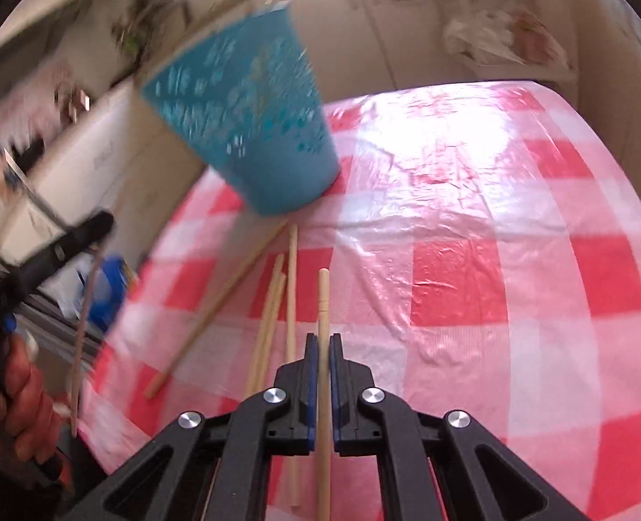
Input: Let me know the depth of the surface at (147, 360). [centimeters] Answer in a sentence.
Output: Measured from the camera, the surface at (147, 360) is 19.7 cm away.
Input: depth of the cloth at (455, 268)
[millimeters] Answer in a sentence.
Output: In this image, the depth of the cloth at (455, 268) is roughly 147 mm.
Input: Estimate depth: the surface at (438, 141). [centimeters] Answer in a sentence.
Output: Relative to the camera, the surface at (438, 141) sits at a depth of 21.8 cm.
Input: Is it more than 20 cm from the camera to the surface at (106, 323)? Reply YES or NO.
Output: YES
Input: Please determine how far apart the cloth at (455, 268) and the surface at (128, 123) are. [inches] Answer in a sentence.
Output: Measured point to point, the cloth at (455, 268) and the surface at (128, 123) are 58.2 in apart.
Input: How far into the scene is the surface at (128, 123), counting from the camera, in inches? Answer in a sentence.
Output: The distance from the camera to the surface at (128, 123) is 38.0 in.
